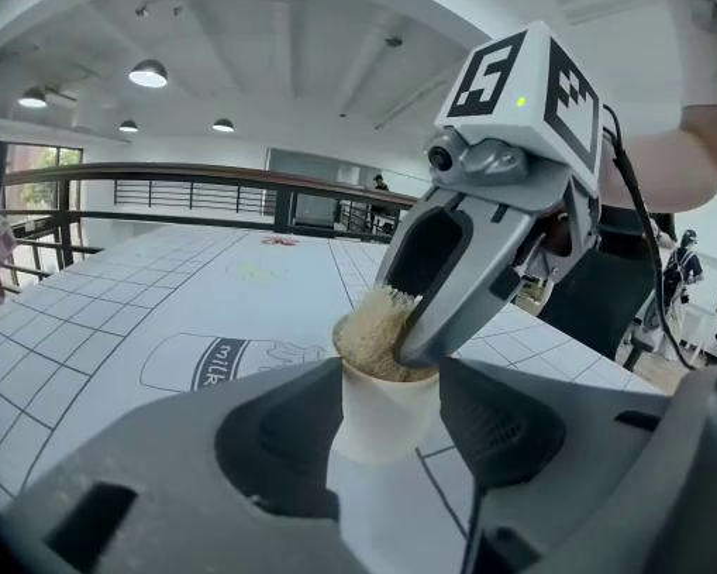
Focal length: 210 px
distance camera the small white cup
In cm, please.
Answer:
9.8
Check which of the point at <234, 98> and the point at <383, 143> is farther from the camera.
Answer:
point at <383, 143>
